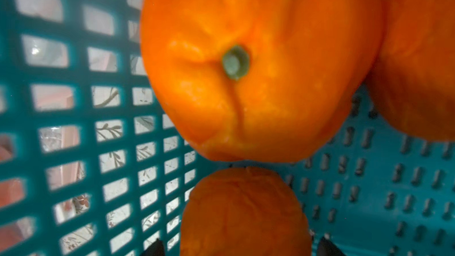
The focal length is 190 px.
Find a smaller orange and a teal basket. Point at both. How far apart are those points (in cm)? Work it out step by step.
Smaller orange: pixel (246, 241), depth ~ 7.9 cm
Teal basket: pixel (95, 173), depth ~ 7.0 cm
Gap in the image plane ~ 6.1 cm
Depth gap = 7.9 - 7.0 = 0.9 cm
Distance = sqrt(gap in the image plane**2 + depth gap**2) = sqrt(6.1**2 + 0.9**2) = 6.2 cm
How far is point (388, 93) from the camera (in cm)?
7.2
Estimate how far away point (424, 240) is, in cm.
10.8
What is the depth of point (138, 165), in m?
0.085
